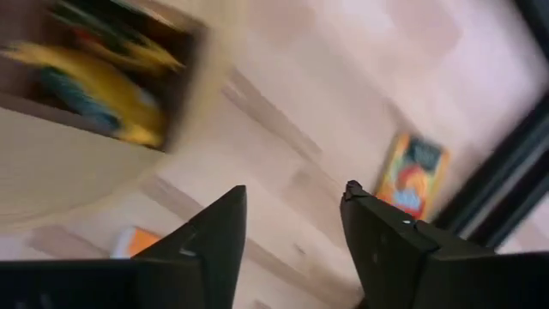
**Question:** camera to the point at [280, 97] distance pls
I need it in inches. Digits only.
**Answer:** 9.2

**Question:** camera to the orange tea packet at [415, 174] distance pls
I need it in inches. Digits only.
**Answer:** 11.1

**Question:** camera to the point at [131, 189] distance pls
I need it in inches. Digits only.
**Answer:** 8.9

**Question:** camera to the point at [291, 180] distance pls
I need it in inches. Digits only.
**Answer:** 10.0

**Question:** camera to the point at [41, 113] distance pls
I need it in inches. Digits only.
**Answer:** 7.6

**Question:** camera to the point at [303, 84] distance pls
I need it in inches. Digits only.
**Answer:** 9.3

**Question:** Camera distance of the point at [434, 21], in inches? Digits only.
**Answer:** 9.8

